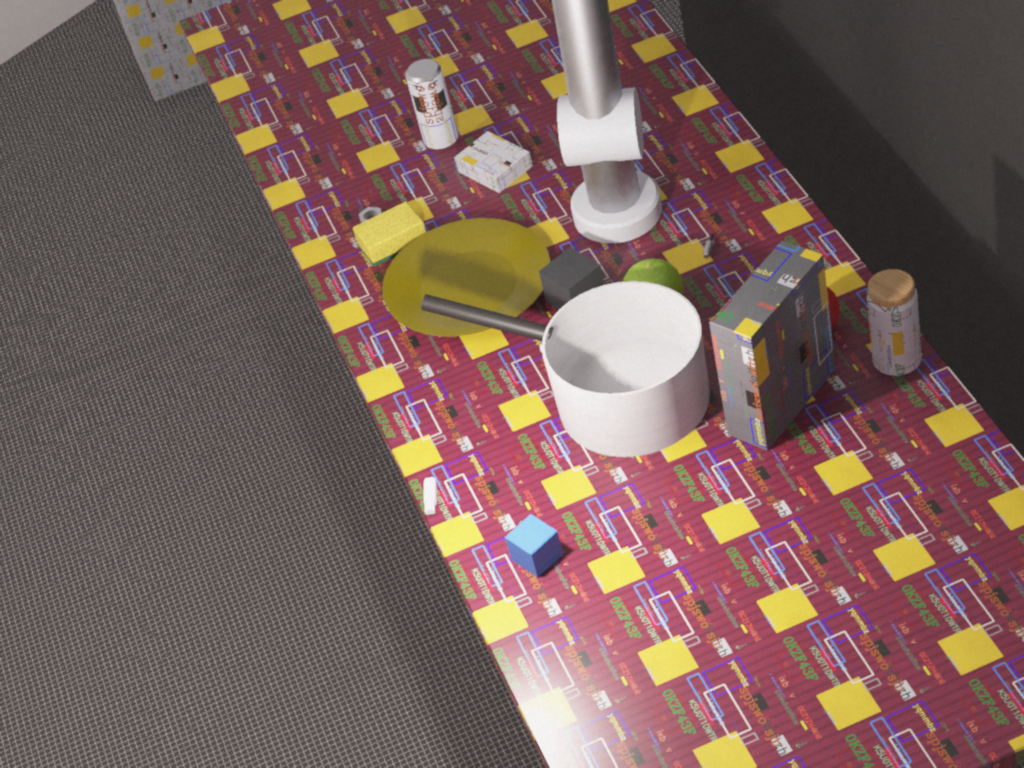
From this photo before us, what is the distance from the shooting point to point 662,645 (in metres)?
2.42

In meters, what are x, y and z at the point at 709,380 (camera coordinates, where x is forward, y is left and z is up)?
(2.704, -0.253, 0.004)

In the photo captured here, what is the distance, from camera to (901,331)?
8.491ft

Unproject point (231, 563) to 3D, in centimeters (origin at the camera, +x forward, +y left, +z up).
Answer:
(362.1, 48.2, -30.8)

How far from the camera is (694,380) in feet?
8.54

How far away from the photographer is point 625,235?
290.5 cm

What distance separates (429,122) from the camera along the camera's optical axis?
309.4 cm

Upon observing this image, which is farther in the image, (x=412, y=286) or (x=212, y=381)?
(x=212, y=381)

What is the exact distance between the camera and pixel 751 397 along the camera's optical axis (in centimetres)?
254.5

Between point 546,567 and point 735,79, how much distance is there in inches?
57.40

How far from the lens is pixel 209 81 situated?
3.37 meters

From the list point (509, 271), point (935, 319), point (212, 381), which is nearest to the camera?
point (509, 271)

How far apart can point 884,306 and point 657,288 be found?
0.961 feet

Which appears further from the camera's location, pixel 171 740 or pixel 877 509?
pixel 171 740

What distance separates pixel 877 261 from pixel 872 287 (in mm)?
825

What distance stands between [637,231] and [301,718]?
1010 mm

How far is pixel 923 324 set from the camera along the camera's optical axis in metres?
3.29
